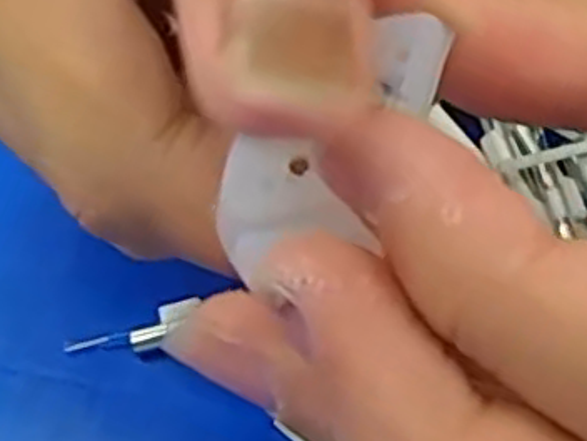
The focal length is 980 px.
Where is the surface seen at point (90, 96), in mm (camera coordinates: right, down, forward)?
(-24, -14, 113)

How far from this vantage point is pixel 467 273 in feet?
0.29

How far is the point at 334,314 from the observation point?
0.306 feet

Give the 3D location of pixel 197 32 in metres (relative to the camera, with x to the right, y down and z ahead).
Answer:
(-0.009, -0.018, 0.096)

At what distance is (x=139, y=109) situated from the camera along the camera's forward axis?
0.375ft

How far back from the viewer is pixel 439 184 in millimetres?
91

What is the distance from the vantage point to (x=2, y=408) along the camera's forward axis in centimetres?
18.6

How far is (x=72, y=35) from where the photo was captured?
11.3 centimetres

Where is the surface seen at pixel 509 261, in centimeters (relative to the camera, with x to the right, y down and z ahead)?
(1.9, 0.4, 8.8)

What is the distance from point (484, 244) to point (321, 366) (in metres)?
0.02

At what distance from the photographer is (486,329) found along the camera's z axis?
8.9 centimetres

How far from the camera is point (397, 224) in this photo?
0.301 feet

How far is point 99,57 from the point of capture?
114 millimetres
